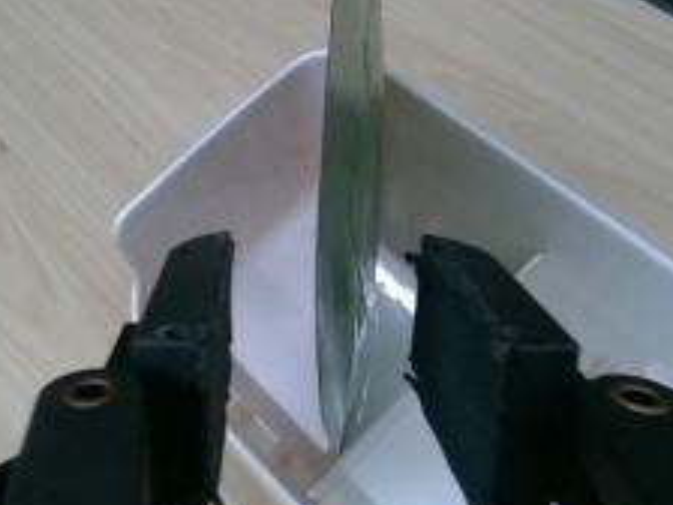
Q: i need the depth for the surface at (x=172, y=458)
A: about 7.4 cm
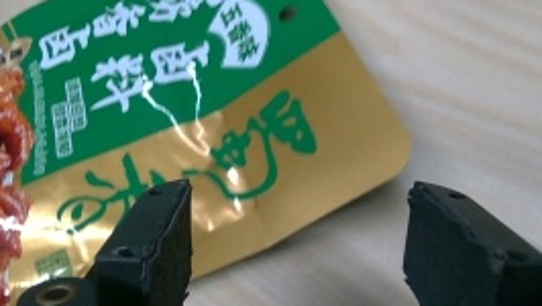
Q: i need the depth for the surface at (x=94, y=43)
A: about 19.5 cm
